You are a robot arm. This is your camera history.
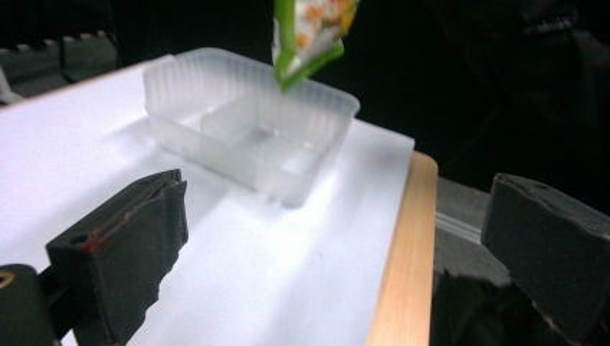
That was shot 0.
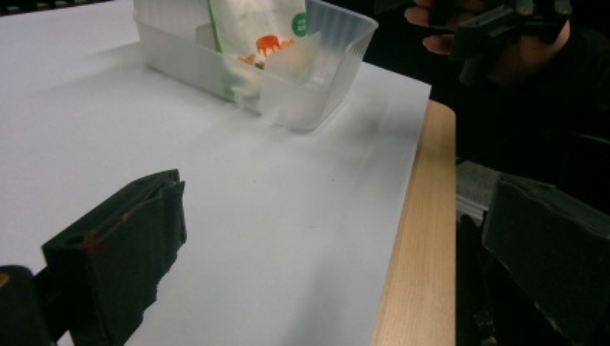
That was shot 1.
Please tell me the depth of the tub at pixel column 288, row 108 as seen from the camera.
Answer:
298 mm
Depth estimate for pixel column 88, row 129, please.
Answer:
254 mm
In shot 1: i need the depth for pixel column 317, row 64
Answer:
397 mm
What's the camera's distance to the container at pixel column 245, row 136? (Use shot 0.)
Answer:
444 mm
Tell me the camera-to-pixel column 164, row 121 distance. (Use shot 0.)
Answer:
355 mm
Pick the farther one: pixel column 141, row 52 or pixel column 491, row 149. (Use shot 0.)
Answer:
pixel column 141, row 52
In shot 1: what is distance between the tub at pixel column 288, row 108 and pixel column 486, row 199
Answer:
1339 mm
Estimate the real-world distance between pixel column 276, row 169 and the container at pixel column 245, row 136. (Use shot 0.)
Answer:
143 mm
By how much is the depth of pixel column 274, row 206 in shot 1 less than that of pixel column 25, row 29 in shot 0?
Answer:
1614 mm
